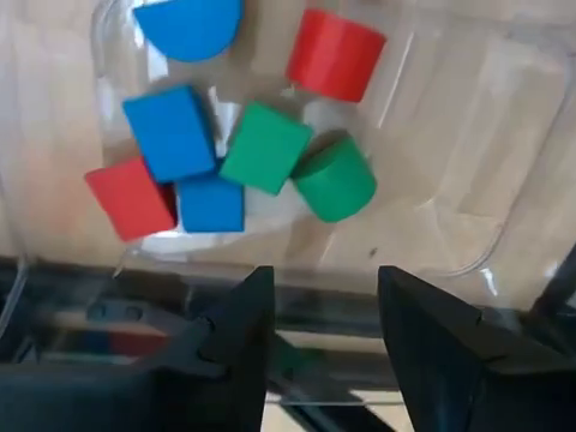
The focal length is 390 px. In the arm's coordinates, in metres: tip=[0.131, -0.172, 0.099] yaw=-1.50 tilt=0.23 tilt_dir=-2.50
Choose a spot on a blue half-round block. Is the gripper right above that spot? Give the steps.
Blue half-round block: pixel (189, 28)
Where the gripper would land: (287, 171)
Error right in the image ≈ -0.036 m
Error up in the image ≈ 0.062 m
Image right, in the arm's axes = (cos(yaw), sin(yaw)) = (cos(-1.50), sin(-1.50)) = (0.071, -0.997)
Image up, in the arm's axes = (-sin(yaw), cos(yaw)) = (0.997, 0.071)
Move = error right * image right + error up * image up = -0.036 * (0.071, -0.997) + 0.062 * (0.997, 0.071) = (0.059, 0.040) m
Goal = tip + move = (0.131, -0.172) + (0.059, 0.040) = (0.190, -0.132) m
Distance to move = sqrt(0.059^2 + 0.040^2) = 0.071 m
Lined up (within 0.02 m)? 0.071 >= 0.02, so no
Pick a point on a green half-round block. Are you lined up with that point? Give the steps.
Green half-round block: pixel (335, 181)
Where the gripper would land: (287, 171)
Error right in the image ≈ 0.024 m
Error up in the image ≈ -0.007 m
Image right, in the arm's axes = (cos(yaw), sin(yaw)) = (cos(-1.50), sin(-1.50)) = (0.071, -0.997)
Image up, in the arm's axes = (-sin(yaw), cos(yaw)) = (0.997, 0.071)
Move = error right * image right + error up * image up = 0.024 * (0.071, -0.997) + (-0.007) * (0.997, 0.071) = (-0.005, -0.024) m
Goal = tip + move = (0.131, -0.172) + (-0.005, -0.024) = (0.126, -0.196) m
Distance to move = sqrt((-0.005)^2 + (-0.024)^2) = 0.025 m
Lined up (within 0.02 m)? 0.025 >= 0.02, so no
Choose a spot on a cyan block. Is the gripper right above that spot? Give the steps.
Cyan block: pixel (165, 114)
Where the gripper would land: (287, 171)
Error right in the image ≈ -0.050 m
Error up in the image ≈ 0.029 m
Image right, in the arm's axes = (cos(yaw), sin(yaw)) = (cos(-1.50), sin(-1.50)) = (0.071, -0.997)
Image up, in the arm's axes = (-sin(yaw), cos(yaw)) = (0.997, 0.071)
Move = error right * image right + error up * image up = -0.050 * (0.071, -0.997) + 0.029 * (0.997, 0.071) = (0.025, 0.052) m
Goal = tip + move = (0.131, -0.172) + (0.025, 0.052) = (0.156, -0.120) m
Distance to move = sqrt(0.025^2 + 0.052^2) = 0.058 m
Lined up (within 0.02 m)? 0.058 >= 0.02, so no
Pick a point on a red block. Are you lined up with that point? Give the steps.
Red block: pixel (137, 202)
Where the gripper would land: (287, 171)
Error right in the image ≈ -0.070 m
Error up in the image ≈ -0.011 m
Image right, in the arm's axes = (cos(yaw), sin(yaw)) = (cos(-1.50), sin(-1.50)) = (0.071, -0.997)
Image up, in the arm's axes = (-sin(yaw), cos(yaw)) = (0.997, 0.071)
Move = error right * image right + error up * image up = -0.070 * (0.071, -0.997) + (-0.011) * (0.997, 0.071) = (-0.016, 0.069) m
Goal = tip + move = (0.131, -0.172) + (-0.016, 0.069) = (0.115, -0.103) m
Distance to move = sqrt((-0.016)^2 + 0.069^2) = 0.071 m
Lined up (within 0.02 m)? 0.071 >= 0.02, so no
